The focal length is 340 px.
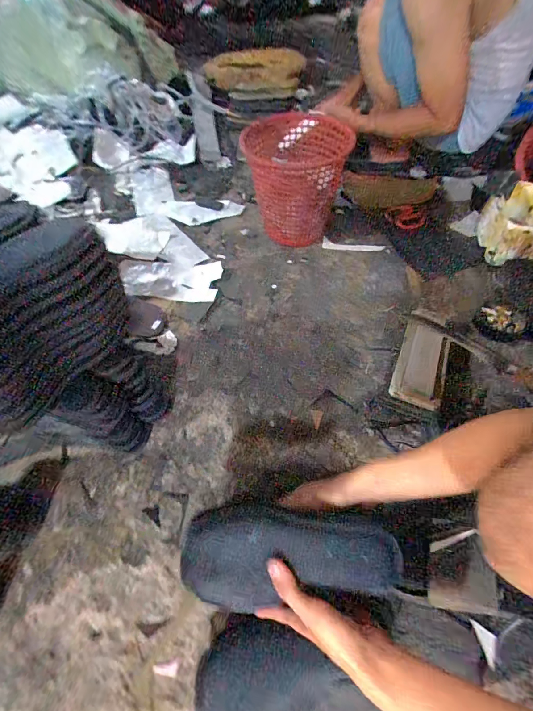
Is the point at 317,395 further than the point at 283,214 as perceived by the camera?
No

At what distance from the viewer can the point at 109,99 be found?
1232mm

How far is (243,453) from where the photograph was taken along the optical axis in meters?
0.604

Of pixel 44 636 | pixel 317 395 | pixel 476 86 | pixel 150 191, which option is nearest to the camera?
pixel 44 636

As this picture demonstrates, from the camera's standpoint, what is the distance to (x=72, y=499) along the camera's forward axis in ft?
1.831

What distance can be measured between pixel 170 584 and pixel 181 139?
1449mm

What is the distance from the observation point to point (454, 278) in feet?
2.724

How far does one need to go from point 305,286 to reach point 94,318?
0.491 m

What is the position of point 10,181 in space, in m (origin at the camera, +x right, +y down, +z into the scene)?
(-0.826, -0.560, 1.101)

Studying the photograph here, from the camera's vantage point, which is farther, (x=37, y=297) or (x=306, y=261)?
(x=306, y=261)

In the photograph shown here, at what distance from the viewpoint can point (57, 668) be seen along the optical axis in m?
0.448

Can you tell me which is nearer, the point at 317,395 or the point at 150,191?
the point at 317,395

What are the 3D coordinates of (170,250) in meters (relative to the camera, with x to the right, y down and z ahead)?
(-0.263, -0.288, 0.939)

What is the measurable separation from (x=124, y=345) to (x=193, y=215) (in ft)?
1.701

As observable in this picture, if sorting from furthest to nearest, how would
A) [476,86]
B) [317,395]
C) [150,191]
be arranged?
[150,191] > [476,86] > [317,395]

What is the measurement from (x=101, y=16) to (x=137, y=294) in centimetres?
149.7

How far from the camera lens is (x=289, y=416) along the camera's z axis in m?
0.651

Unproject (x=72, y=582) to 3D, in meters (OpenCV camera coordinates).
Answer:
(-0.284, 0.332, 0.501)

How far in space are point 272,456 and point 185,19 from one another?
6.150 ft

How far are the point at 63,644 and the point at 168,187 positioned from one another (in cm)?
117.0

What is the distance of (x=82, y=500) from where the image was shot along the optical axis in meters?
0.558

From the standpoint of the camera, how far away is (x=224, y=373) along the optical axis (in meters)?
0.714

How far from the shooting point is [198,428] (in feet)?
2.086
